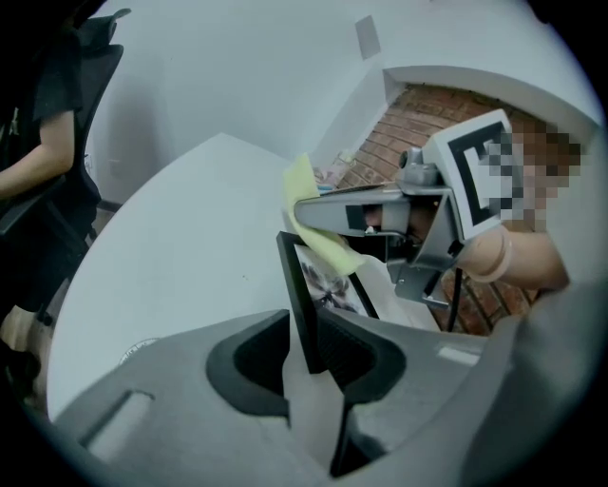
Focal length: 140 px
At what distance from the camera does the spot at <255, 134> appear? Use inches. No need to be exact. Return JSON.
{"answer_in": 22}
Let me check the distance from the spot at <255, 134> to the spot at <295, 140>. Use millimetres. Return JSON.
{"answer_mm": 193}
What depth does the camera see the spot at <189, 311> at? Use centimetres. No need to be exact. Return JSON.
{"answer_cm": 8}
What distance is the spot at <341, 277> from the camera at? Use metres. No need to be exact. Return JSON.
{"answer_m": 0.19}
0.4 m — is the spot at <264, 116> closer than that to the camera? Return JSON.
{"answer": false}
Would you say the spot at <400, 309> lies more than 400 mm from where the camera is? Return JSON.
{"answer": false}
